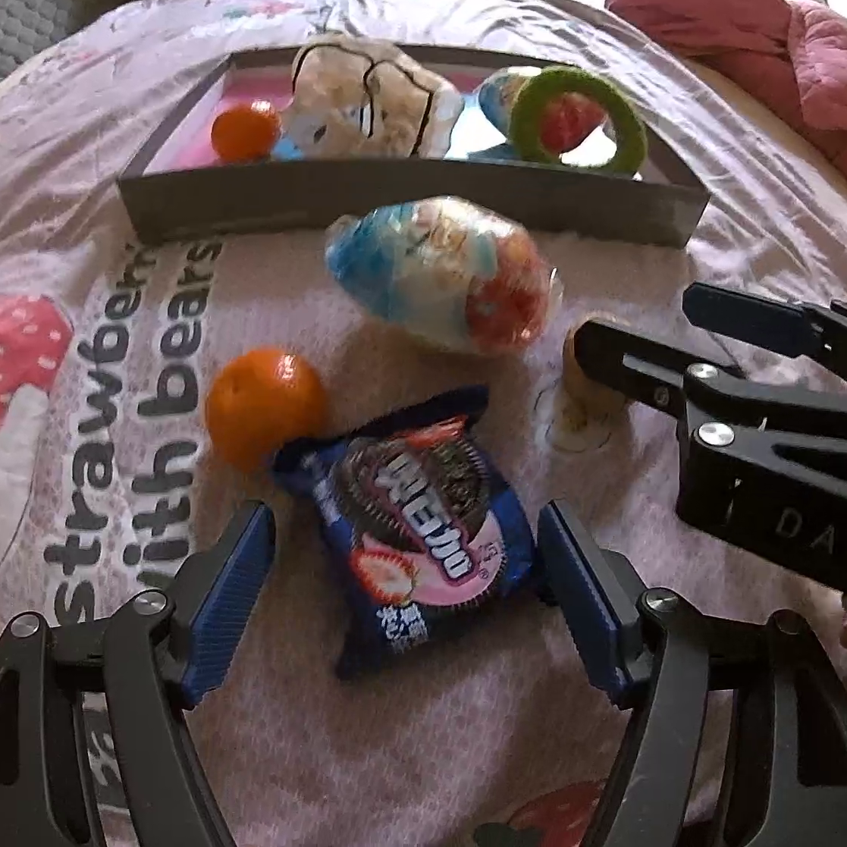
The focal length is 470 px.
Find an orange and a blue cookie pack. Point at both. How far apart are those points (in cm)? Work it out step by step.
Orange: pixel (266, 409), depth ≈ 12.5 cm
Blue cookie pack: pixel (425, 541), depth ≈ 10.7 cm
Gap across the image ≈ 5.3 cm
Depth gap = 12.5 − 10.7 = 1.8 cm
Total distance = √(gap across the image² + depth gap²) = √(5.3² + 1.8²) = 5.6 cm
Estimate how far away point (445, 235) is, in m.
0.127
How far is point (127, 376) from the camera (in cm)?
15.0
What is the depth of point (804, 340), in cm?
12.1
